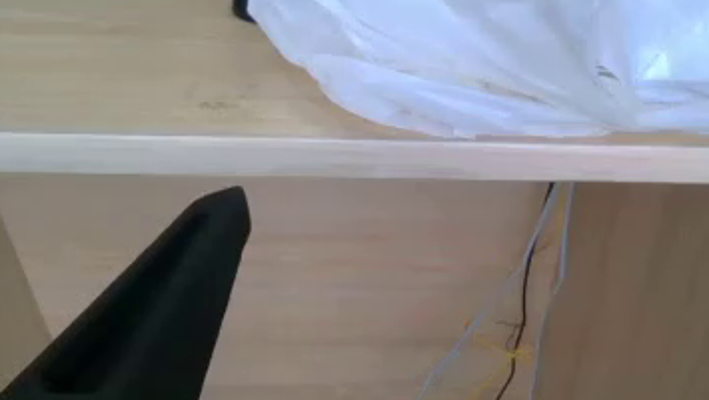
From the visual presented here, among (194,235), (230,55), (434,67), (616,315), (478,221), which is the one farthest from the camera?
(478,221)

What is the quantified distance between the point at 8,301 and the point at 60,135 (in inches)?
27.63

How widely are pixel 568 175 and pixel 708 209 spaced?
0.26m

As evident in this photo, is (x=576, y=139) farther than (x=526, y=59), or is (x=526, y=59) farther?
(x=576, y=139)

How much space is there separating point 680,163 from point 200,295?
0.24m

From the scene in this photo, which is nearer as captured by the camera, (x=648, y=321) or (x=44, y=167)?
(x=44, y=167)

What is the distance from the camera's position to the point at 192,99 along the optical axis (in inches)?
12.48

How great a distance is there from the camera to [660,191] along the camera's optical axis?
0.56 metres

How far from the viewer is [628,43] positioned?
0.624 ft

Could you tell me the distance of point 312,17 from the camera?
297 millimetres

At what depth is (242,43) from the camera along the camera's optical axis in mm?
367

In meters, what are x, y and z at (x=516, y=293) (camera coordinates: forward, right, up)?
(0.917, 0.234, -0.137)

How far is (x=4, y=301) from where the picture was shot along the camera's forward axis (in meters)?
0.90

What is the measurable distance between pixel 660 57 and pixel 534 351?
847 mm

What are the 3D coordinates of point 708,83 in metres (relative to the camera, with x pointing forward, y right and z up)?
(0.196, 0.113, 0.038)

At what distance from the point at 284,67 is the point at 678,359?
0.41m

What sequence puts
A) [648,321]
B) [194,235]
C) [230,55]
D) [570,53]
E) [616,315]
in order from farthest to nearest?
1. [616,315]
2. [648,321]
3. [230,55]
4. [570,53]
5. [194,235]

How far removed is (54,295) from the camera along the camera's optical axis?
38.15 inches

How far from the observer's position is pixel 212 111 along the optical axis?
0.31 meters

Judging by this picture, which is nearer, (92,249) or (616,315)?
(616,315)

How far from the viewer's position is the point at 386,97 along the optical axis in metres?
0.28

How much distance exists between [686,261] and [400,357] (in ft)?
1.91

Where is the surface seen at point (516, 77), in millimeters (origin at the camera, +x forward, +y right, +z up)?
(253, 64, 48)
